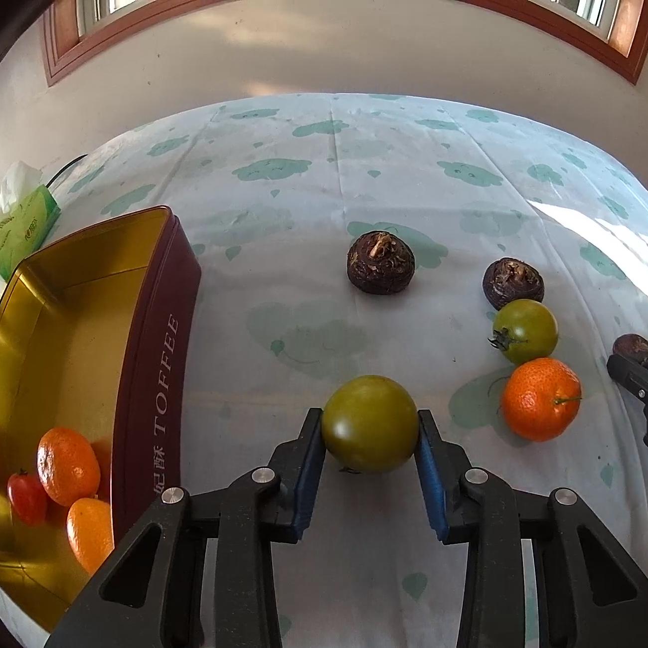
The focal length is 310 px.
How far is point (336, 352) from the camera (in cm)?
15.4
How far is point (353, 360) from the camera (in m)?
0.153
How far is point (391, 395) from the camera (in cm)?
10.3
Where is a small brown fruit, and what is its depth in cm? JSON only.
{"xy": [382, 264], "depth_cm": 16.0}
